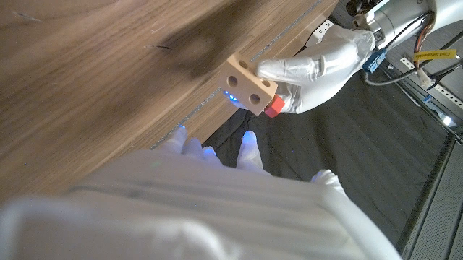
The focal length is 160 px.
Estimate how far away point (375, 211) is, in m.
0.662
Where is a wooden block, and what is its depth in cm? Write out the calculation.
Location: (253, 89)
Edge pixels: (224, 65), (269, 102)
Apparent size = √((269 - 224)² + (102 - 65)²) = 58 px
True size ≈ 6.0 cm
Distance = focal length · true size / apparent size = 160 · 6.0 / 58 = 16.6 cm
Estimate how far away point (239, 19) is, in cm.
27.5
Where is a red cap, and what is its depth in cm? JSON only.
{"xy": [272, 110], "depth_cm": 18.4}
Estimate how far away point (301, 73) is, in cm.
17.4
